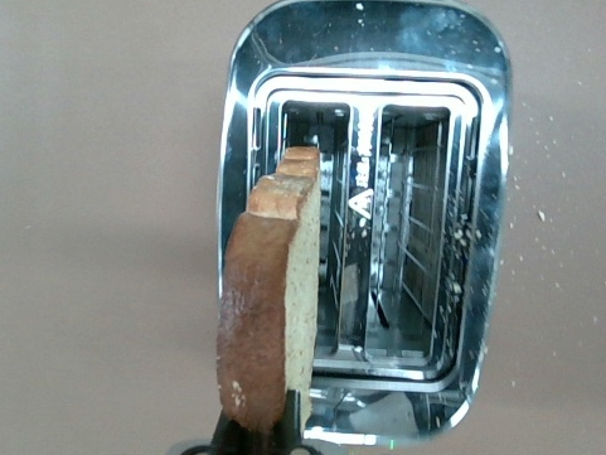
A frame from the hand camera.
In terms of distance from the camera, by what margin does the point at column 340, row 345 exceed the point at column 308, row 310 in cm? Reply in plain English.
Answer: The difference in camera distance, the point at column 340, row 345 minus the point at column 308, row 310, is 9.7 centimetres.
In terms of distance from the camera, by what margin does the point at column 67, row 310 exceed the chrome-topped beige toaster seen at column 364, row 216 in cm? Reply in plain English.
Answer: The difference in camera distance, the point at column 67, row 310 minus the chrome-topped beige toaster seen at column 364, row 216, is 20.2 centimetres.
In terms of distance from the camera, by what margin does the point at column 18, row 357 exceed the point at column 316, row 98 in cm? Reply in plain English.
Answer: The difference in camera distance, the point at column 18, row 357 minus the point at column 316, row 98, is 22.0 centimetres.
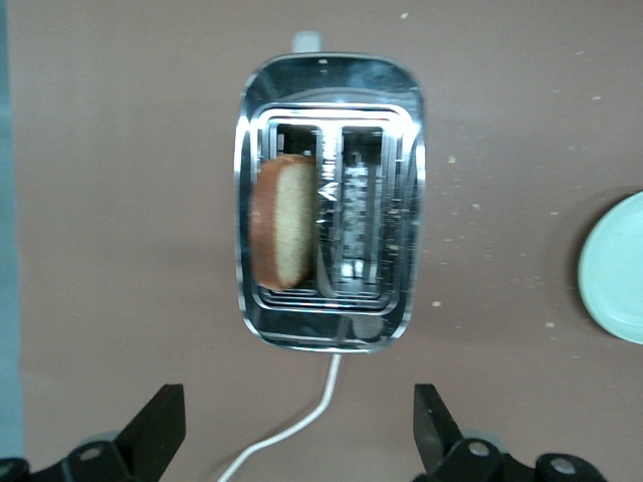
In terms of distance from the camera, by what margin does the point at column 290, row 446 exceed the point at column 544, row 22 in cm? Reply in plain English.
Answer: The difference in camera distance, the point at column 290, row 446 minus the point at column 544, row 22, is 11.1 centimetres.
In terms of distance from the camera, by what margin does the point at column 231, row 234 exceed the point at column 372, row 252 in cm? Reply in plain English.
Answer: The difference in camera distance, the point at column 231, row 234 minus the point at column 372, row 252, is 18.3 centimetres.
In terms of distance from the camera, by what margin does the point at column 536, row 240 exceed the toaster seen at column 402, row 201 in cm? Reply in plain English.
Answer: The difference in camera distance, the point at column 536, row 240 minus the toaster seen at column 402, row 201, is 17.7 centimetres.
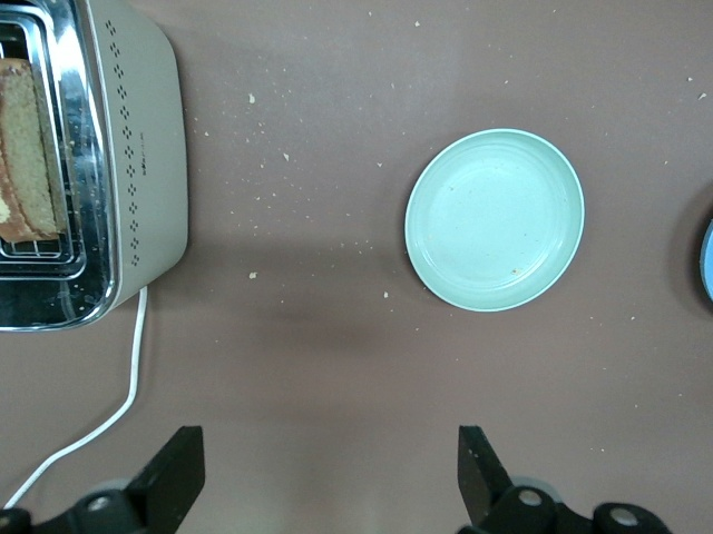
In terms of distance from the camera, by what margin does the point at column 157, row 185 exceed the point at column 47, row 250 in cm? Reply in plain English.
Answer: The difference in camera distance, the point at column 157, row 185 minus the point at column 47, row 250, is 7.5 centimetres.
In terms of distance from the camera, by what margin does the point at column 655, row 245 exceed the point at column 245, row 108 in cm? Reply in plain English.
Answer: The difference in camera distance, the point at column 655, row 245 minus the point at column 245, row 108, is 7.6 centimetres.
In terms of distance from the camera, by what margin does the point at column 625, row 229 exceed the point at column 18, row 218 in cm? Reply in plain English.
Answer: The difference in camera distance, the point at column 625, row 229 minus the point at column 18, row 218, is 26.2 centimetres.
